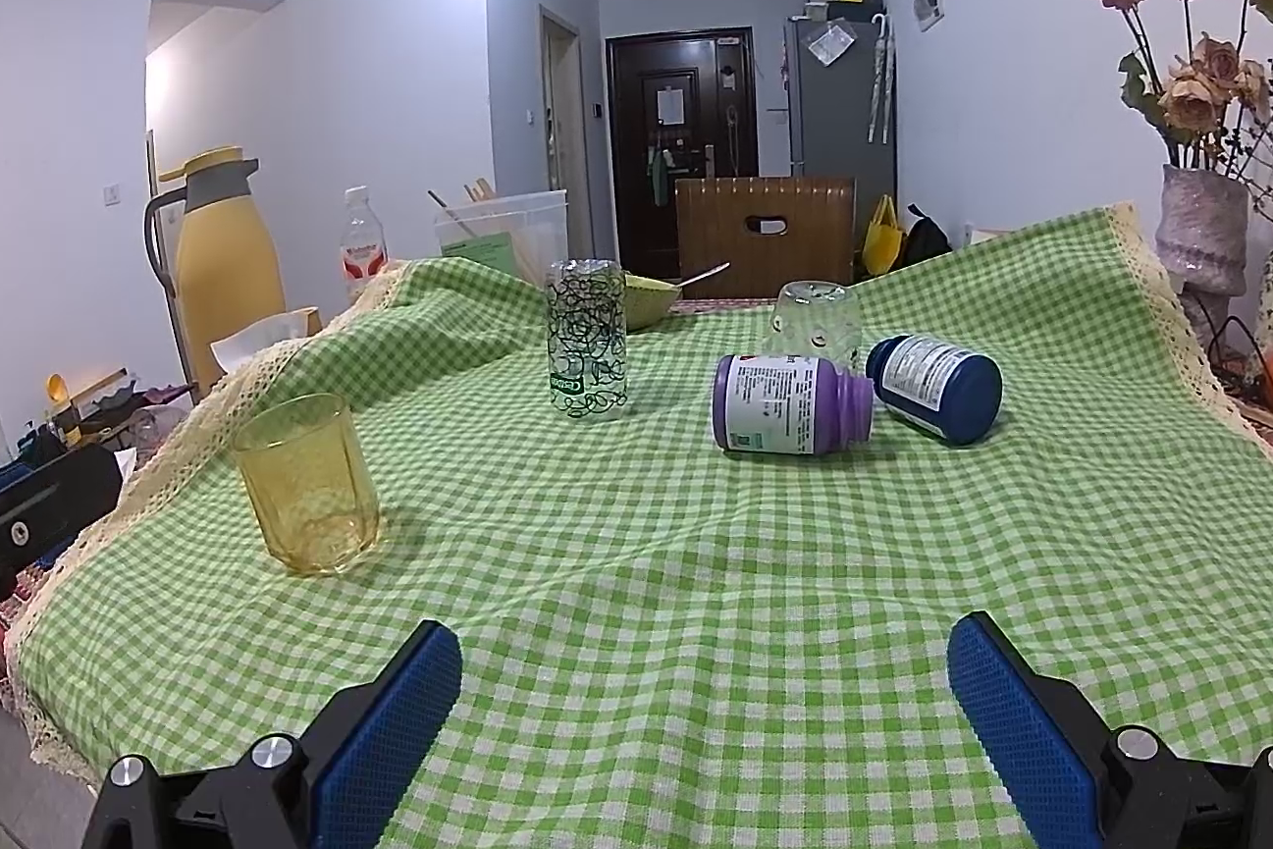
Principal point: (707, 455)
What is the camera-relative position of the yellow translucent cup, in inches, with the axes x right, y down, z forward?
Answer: (-8.3, 0.2, 10.3)
